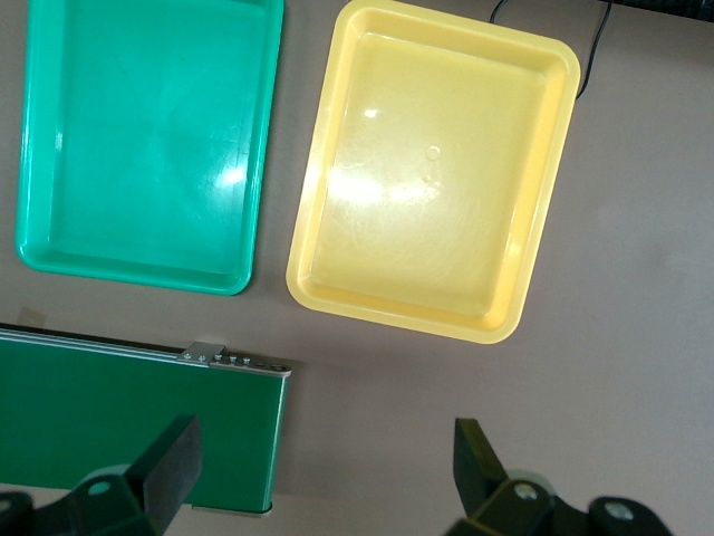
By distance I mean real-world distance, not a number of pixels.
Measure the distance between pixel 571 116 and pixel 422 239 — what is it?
0.720 feet

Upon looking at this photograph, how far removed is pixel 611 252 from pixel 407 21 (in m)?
0.349

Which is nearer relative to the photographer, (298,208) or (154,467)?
(154,467)

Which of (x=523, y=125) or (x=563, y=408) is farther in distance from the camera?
(x=563, y=408)

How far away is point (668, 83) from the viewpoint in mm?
487

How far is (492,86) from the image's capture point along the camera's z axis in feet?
1.573

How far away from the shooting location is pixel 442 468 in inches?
20.78

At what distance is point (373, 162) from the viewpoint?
48.5 cm

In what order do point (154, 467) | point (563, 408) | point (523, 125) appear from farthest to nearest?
point (563, 408)
point (523, 125)
point (154, 467)

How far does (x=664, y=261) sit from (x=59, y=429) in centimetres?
69.4

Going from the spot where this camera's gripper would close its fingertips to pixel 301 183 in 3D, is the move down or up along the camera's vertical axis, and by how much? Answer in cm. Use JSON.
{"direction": "up", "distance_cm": 15.6}

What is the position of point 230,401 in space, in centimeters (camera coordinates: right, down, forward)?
(-13.2, 13.4, 43.9)

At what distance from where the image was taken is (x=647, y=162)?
49.6 cm

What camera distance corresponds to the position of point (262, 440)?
1.464ft

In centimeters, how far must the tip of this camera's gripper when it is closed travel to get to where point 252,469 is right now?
33.7

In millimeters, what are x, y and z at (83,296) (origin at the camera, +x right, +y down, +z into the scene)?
(-318, 31, 491)

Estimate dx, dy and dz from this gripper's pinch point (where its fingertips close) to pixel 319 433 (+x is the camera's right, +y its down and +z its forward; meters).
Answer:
(-0.038, 0.137, 0.354)

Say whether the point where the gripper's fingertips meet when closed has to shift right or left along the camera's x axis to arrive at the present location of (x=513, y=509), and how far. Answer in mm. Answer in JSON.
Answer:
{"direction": "right", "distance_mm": 46}

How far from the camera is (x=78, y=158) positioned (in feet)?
1.557

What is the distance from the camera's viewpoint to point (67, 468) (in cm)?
43.8

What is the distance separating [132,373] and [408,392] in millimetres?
303

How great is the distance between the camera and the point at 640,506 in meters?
0.095

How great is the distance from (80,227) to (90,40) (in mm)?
202

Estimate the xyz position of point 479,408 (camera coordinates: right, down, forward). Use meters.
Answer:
(0.144, 0.167, 0.521)

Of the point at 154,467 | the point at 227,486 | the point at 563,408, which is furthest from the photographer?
the point at 563,408

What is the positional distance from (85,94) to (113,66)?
4.3cm

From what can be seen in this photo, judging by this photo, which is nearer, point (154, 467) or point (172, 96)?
point (154, 467)
